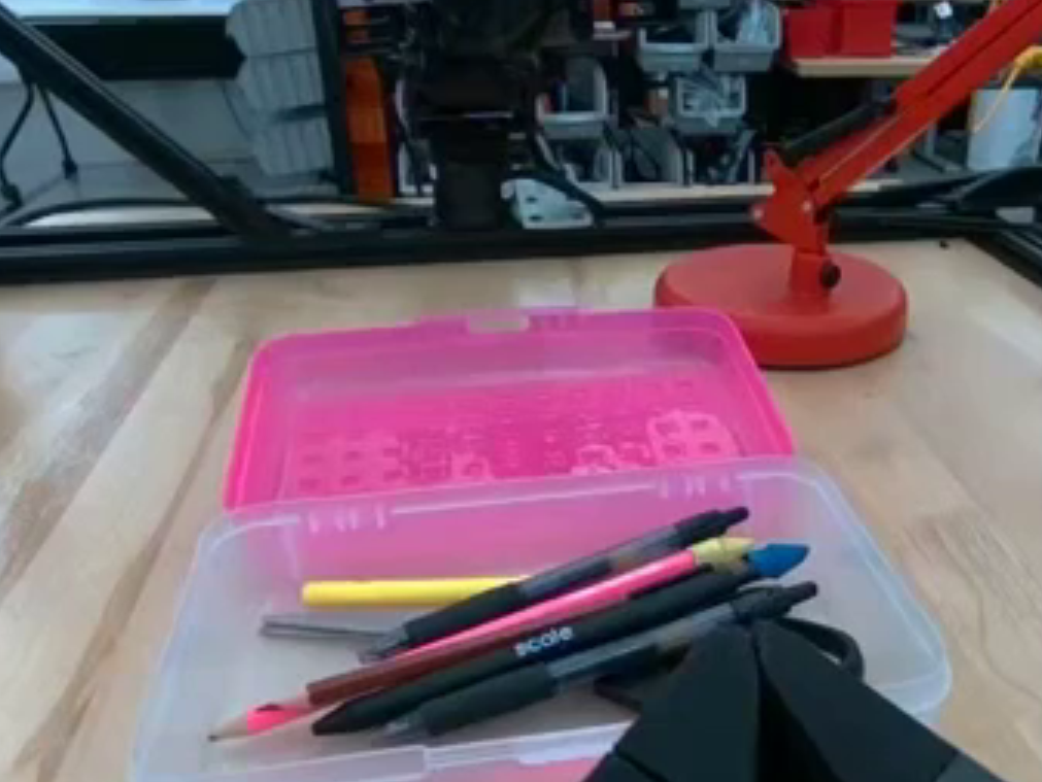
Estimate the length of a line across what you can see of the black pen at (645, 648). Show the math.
Actual size ≈ 14.1 cm
Opposite edges: (385, 735), (813, 592)
Size in the image = √((813 - 385)² + (735 - 592)²) = 451 px
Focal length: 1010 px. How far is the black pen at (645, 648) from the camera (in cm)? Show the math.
Distance = focal length × actual size / size in the image = 1010 × 14.1 / 451 = 31.6 cm
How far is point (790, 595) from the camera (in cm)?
32.7
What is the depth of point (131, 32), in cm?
334.3
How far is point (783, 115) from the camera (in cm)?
231.5
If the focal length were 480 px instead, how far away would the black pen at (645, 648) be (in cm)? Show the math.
Distance = focal length × actual size / size in the image = 480 × 14.1 / 451 = 15.0 cm
